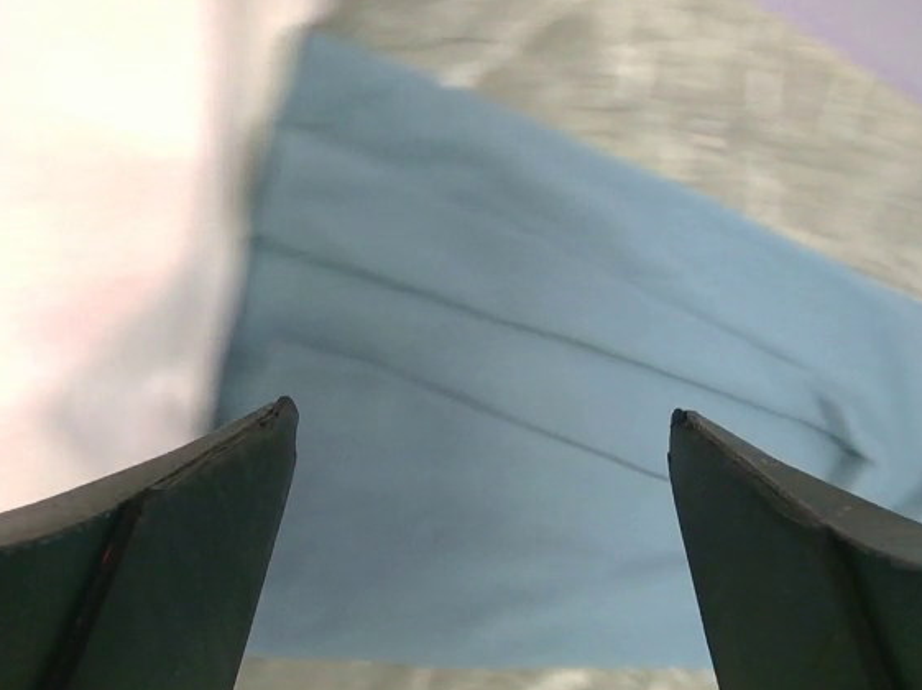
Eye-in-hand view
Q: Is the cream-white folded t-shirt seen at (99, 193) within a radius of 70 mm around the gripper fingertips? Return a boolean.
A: False
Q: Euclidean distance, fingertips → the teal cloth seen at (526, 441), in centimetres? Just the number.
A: 17
